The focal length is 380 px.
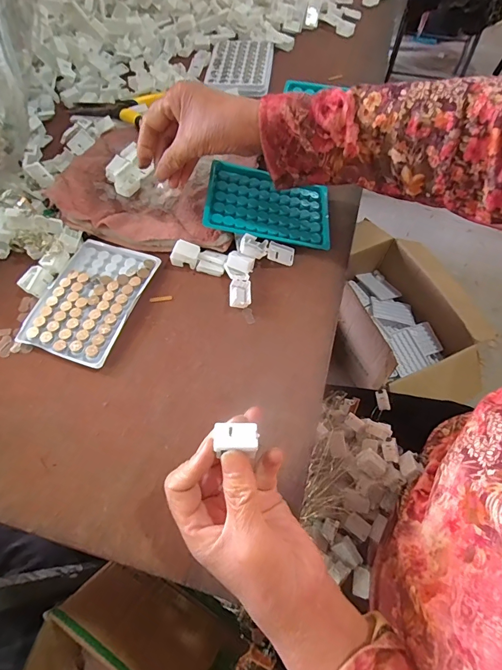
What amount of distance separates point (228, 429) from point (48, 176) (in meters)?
0.355

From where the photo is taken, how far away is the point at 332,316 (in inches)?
14.03

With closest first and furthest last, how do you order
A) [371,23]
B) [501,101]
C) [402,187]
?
[501,101] → [402,187] → [371,23]

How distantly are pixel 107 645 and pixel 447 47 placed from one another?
2.525 m

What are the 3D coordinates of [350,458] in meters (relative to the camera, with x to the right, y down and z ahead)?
(0.105, 0.130, 0.395)

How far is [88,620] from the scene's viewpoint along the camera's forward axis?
452 mm

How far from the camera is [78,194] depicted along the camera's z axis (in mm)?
408

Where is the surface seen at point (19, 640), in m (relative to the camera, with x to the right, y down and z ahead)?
(-0.383, 0.505, 0.622)

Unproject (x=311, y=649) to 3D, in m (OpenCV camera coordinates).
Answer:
(0.034, 0.176, 0.210)

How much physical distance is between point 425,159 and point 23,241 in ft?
1.270

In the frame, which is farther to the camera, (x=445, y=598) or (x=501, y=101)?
(x=501, y=101)

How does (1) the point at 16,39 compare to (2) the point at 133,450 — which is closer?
(2) the point at 133,450

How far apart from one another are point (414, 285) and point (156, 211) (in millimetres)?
912

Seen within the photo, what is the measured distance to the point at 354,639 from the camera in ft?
0.730

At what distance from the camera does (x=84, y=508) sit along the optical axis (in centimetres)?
28.6

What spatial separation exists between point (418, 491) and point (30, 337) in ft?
1.234

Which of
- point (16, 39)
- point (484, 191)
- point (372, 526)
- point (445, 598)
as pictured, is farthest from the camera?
point (16, 39)

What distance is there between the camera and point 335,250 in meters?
0.393

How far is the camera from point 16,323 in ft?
1.210

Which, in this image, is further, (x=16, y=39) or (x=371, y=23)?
(x=371, y=23)

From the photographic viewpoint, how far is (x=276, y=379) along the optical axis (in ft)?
1.072

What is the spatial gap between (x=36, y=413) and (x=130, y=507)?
0.395 ft

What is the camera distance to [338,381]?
1.146 meters
